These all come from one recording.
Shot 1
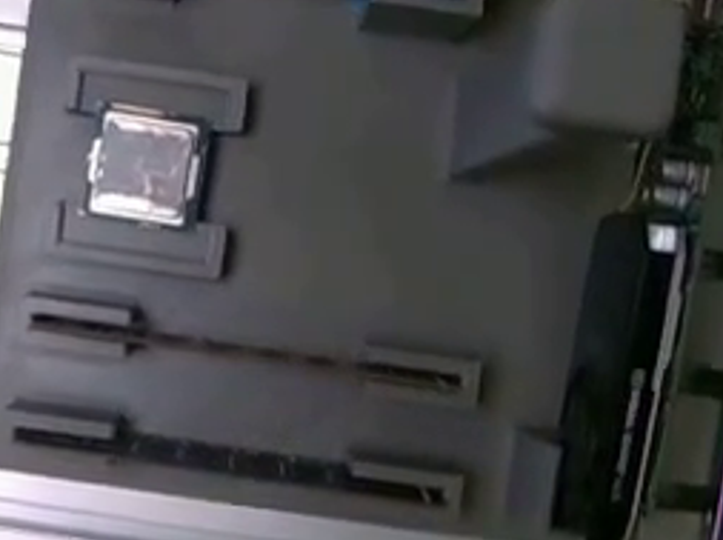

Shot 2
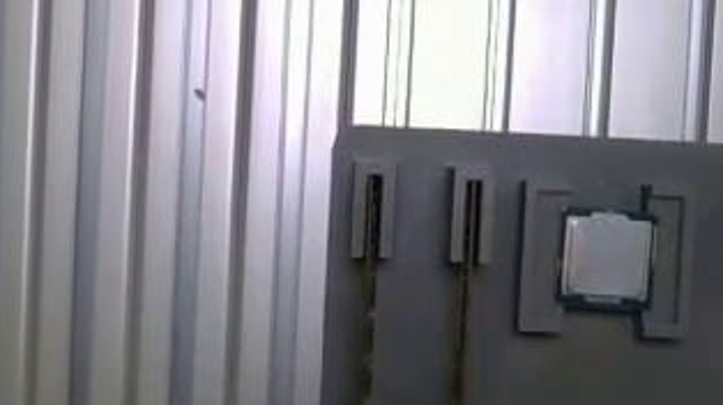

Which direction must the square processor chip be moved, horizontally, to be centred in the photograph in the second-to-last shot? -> right
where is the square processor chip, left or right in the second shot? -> right
